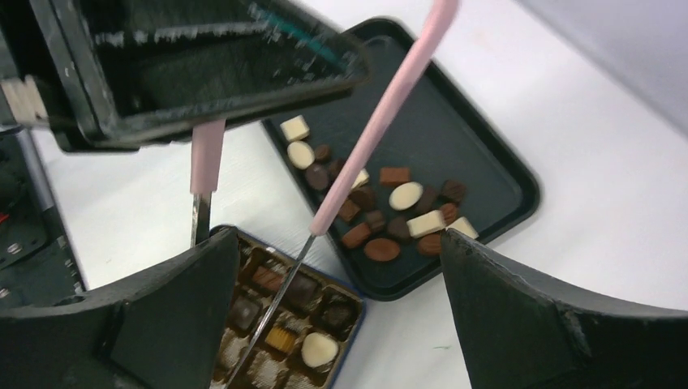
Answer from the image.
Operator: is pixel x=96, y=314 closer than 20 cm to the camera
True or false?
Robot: True.
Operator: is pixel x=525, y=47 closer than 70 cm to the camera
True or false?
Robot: True.
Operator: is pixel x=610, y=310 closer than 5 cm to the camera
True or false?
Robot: False.
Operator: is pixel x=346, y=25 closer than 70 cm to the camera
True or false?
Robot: True.
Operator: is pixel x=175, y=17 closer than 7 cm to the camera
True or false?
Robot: False.
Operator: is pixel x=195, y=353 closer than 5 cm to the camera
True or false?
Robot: False.
